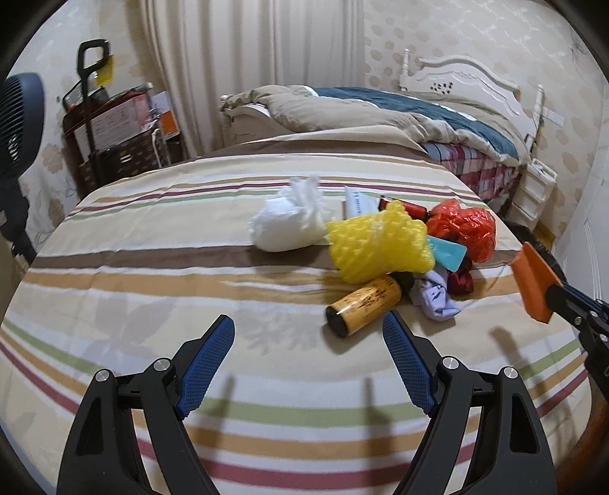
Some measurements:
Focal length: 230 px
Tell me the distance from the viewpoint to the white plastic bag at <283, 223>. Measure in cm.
17.4 centimeters

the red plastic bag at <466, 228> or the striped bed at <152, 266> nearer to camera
The red plastic bag

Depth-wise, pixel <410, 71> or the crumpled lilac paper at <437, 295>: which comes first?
The crumpled lilac paper at <437, 295>

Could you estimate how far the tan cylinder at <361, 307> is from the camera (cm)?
13.9 centimeters

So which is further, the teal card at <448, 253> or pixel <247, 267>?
Pixel <247, 267>

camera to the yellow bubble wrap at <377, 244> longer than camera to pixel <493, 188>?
No

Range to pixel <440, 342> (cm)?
13.9 centimeters

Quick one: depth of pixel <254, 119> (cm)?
93.8 centimeters

